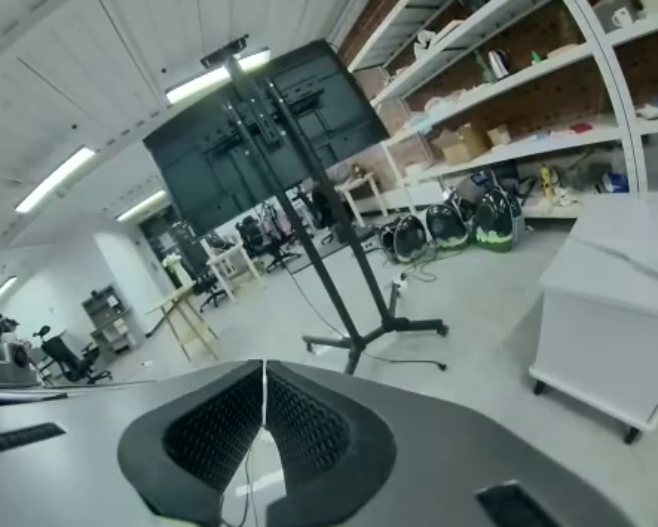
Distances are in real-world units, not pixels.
Say how far point (388,69) is from point (281,275).

My estimate is 10.3 feet.

Along the viewing direction, how far away is point (281,275)?

Roughly 11.5 feet.

Would point (183,77) be farther from the viewpoint than point (97,245)?

no

